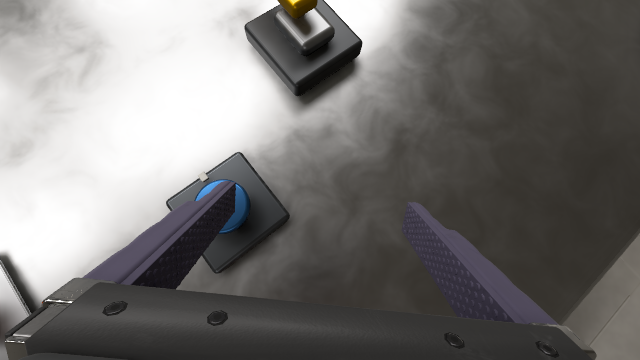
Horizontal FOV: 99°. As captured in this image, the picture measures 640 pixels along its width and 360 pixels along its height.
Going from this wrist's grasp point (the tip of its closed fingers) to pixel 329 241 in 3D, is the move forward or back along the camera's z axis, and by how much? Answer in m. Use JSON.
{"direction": "forward", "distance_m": 0.102}

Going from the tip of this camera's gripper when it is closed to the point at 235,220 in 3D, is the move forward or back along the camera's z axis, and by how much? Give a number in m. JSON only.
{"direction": "forward", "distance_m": 0.063}

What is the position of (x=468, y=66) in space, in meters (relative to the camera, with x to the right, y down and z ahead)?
(0.206, -0.157, 0.378)

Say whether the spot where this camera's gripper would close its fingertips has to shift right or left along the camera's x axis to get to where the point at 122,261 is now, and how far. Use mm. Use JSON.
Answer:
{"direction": "left", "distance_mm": 71}

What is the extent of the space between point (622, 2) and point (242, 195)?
2.107 feet

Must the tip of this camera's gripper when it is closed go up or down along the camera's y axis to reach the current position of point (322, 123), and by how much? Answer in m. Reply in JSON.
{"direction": "up", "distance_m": 0.091}

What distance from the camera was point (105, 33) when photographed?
352mm

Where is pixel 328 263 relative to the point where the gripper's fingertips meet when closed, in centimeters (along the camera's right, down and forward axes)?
(0.9, 7.2, 9.6)

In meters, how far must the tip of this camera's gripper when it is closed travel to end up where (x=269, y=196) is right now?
0.113

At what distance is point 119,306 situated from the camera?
0.213 feet

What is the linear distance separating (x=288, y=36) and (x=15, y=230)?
1.192 feet

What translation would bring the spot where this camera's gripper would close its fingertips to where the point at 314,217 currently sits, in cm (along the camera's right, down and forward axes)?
(-0.7, 2.3, 10.7)

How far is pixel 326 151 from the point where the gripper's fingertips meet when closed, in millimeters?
139

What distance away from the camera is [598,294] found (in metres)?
1.178

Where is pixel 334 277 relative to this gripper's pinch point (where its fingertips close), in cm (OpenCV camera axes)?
(1.5, 8.7, 9.3)

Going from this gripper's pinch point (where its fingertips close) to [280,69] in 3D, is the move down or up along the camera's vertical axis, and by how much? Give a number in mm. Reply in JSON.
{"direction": "up", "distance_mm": 153}

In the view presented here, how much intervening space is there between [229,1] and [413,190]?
0.354 m

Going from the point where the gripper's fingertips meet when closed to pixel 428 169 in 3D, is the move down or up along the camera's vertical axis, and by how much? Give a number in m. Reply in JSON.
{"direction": "up", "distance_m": 0.033}

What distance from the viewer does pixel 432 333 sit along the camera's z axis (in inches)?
2.73

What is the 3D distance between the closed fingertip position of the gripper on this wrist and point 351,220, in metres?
0.118
